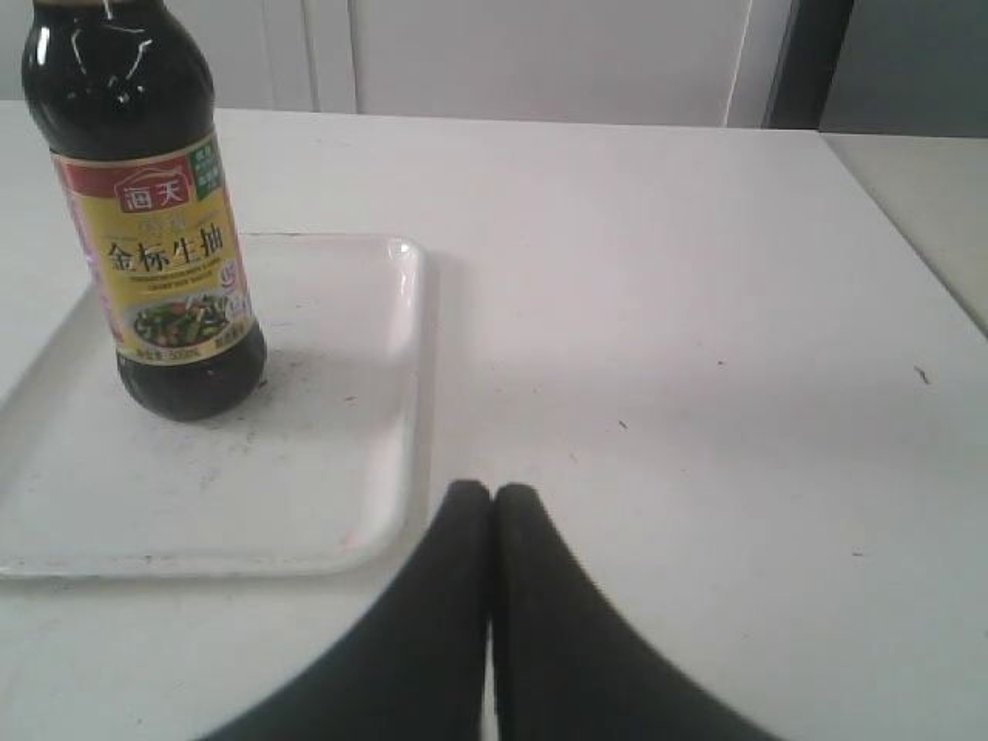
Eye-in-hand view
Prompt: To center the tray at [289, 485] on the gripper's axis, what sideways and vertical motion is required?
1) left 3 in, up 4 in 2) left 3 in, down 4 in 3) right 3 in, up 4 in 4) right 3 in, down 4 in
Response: 2) left 3 in, down 4 in

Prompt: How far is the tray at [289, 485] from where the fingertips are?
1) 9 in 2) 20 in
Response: 1) 9 in

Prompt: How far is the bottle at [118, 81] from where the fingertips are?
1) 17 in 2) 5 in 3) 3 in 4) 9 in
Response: 4) 9 in

